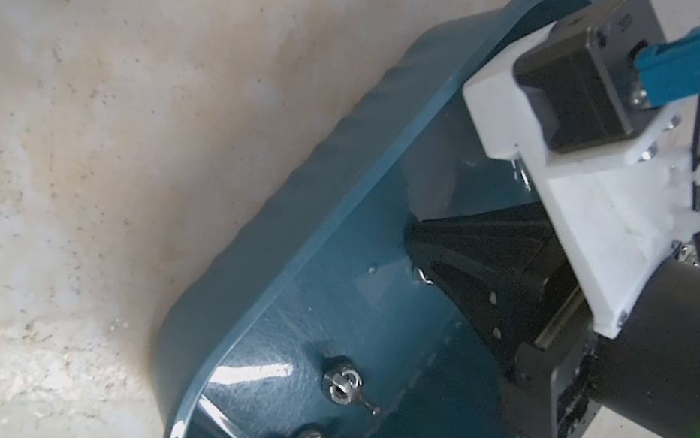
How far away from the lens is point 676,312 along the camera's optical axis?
0.174m

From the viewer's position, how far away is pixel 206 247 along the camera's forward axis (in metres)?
0.203

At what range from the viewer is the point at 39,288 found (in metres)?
0.168

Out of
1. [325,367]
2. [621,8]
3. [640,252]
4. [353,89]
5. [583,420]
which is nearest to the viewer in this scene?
[621,8]

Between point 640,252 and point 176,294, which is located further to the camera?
point 176,294

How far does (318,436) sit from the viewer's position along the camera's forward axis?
0.255m

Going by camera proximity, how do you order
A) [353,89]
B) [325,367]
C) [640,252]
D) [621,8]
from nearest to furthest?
[621,8] → [640,252] → [353,89] → [325,367]

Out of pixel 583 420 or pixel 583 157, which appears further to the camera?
pixel 583 420

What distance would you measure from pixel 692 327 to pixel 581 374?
3.4 centimetres

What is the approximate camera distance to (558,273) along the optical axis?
0.618 feet

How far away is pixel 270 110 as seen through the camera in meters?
0.207

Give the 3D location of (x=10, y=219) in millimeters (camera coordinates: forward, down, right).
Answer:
(158, 0, -116)

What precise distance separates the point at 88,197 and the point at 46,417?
8.2 cm

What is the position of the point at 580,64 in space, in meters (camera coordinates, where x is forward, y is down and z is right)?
(0.141, -0.038, 0.058)

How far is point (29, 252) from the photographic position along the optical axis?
6.42 inches

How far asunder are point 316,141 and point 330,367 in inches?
4.26

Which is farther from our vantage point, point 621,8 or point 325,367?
point 325,367

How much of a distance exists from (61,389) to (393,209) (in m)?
0.166

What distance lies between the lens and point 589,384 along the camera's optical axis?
7.40 inches

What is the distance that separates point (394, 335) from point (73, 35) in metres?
0.204

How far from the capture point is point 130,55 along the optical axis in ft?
0.554

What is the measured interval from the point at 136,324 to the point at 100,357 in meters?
0.018

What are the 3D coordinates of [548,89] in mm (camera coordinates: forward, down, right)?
(147, -33, 53)
